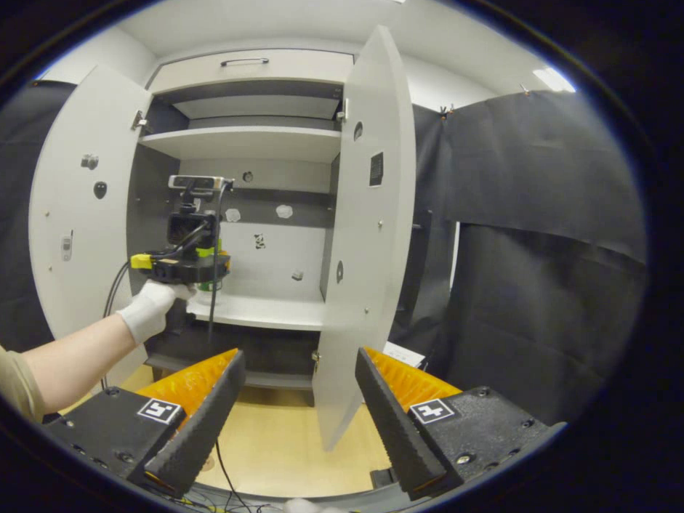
real distance the spot at (321, 112) to the spot at (314, 109): 3 centimeters.
real distance the spot at (469, 140) to the spot at (336, 293): 104 centimeters.
real distance the spot at (408, 153) to the spot at (237, 148): 52 centimeters.
more distant of the spot at (149, 122) / the spot at (408, 153): The spot at (149, 122).
